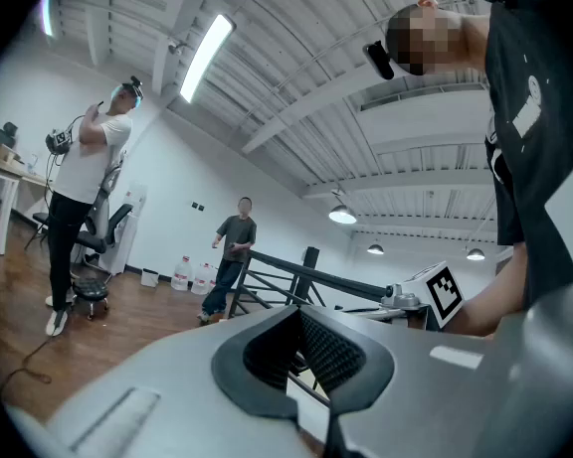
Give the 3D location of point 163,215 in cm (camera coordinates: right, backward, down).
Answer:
(-207.3, -217.3, -25.5)

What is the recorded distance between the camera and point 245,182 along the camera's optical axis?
10.303 feet

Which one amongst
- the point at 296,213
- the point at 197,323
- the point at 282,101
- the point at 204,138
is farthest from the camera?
the point at 296,213

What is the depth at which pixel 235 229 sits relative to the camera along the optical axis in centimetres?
190.9

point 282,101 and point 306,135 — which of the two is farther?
point 306,135

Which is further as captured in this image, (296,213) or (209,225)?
(296,213)

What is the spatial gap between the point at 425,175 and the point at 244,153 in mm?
3668

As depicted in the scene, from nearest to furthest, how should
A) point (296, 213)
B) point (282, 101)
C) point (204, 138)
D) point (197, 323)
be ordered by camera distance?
point (197, 323) → point (282, 101) → point (204, 138) → point (296, 213)

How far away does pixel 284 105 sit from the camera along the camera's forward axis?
6.759 ft

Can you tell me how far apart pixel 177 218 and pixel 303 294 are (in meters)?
2.549

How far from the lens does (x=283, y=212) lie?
12.397 feet

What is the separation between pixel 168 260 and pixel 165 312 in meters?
1.188

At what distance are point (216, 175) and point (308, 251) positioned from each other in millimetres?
2293

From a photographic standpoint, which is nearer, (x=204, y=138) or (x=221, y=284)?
(x=221, y=284)

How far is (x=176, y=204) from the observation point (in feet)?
7.584

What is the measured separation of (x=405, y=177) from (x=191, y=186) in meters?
4.054

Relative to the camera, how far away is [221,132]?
2658 millimetres

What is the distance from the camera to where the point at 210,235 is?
271.7 cm

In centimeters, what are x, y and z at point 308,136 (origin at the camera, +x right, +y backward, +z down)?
(40.0, -257.9, -175.2)

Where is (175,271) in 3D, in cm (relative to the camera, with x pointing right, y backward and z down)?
(-185.3, -215.1, 68.6)

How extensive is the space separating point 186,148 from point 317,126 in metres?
2.374

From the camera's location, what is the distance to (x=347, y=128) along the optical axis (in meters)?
2.149

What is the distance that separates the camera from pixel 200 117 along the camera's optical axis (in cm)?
234.1
